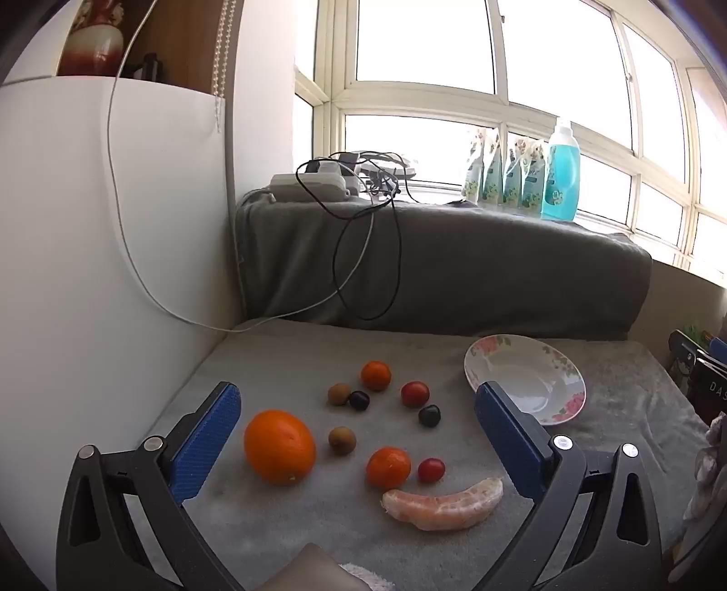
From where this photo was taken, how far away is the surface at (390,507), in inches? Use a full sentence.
The camera is separated from the surface at (390,507) by 7.2 in.
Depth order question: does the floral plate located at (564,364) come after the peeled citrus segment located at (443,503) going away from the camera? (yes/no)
Yes.
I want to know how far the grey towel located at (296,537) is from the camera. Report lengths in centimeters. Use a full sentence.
Looking through the camera, the grey towel located at (296,537) is about 16.2 cm away.
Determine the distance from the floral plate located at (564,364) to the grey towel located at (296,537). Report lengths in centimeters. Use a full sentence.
The straight-line distance between the floral plate located at (564,364) and the grey towel located at (296,537) is 39.2 cm.
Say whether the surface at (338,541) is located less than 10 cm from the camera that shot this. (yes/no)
No.
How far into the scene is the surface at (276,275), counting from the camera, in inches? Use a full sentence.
From where the picture was taken, the surface at (276,275) is about 17.6 in away.
